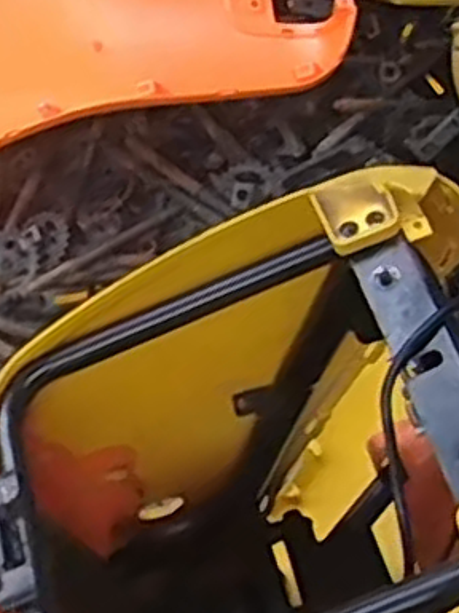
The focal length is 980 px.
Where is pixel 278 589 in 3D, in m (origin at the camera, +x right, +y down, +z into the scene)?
(0.041, 0.236, 0.833)

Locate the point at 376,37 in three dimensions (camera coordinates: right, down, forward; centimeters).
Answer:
(18.6, -34.0, 121.5)

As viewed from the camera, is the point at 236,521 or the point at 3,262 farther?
the point at 3,262

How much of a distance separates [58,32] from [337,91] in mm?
348

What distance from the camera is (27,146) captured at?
128.9 cm

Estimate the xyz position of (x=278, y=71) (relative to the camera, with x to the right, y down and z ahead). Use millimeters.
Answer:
(58, -282, 1161)

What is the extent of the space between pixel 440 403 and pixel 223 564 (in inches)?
15.63

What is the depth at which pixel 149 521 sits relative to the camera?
888mm

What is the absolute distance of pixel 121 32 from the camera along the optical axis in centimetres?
118.7

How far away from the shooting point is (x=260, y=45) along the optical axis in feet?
3.865

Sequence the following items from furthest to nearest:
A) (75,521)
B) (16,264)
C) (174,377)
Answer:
1. (16,264)
2. (174,377)
3. (75,521)

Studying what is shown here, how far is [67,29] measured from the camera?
1195mm

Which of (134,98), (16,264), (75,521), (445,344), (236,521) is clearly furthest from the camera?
(16,264)

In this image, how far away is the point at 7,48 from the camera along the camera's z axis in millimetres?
1251

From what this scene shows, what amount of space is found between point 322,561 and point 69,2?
740 millimetres

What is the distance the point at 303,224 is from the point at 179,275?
83 mm

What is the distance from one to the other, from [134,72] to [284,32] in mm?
192

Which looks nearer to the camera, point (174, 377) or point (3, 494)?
point (3, 494)

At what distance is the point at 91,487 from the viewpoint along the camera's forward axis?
0.732 m

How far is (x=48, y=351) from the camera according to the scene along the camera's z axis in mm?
595

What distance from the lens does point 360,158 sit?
1165mm

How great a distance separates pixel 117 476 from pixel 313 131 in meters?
0.582

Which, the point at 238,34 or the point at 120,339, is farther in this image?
the point at 238,34
